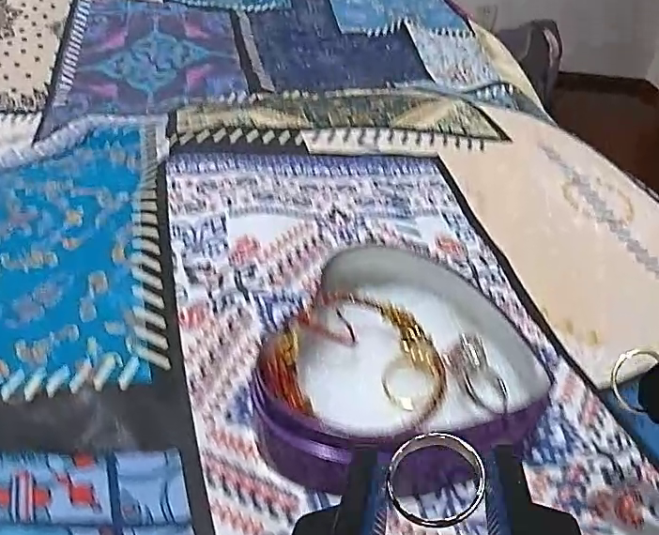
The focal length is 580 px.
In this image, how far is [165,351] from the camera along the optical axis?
0.232 meters

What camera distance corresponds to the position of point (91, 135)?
15.77 inches

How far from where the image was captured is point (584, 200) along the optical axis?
1.194 ft

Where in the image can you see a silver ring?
[436,481]

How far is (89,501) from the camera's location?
0.573ft

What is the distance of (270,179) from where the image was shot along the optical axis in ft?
1.037

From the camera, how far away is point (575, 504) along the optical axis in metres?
0.178

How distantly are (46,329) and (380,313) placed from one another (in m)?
0.145

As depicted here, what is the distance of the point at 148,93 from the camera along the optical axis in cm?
51.5

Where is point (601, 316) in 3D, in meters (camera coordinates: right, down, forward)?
(0.139, 0.024, 0.273)

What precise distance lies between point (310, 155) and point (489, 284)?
13.6cm

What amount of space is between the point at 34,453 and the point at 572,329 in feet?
0.802

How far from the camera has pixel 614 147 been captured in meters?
1.724

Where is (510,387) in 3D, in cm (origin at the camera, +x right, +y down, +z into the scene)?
(6.1, 4.1, 18.8)

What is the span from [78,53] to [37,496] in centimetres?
51.3

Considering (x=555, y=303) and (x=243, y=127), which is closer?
(x=555, y=303)

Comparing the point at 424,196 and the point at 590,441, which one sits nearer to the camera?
the point at 590,441

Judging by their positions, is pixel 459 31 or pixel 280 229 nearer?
pixel 280 229
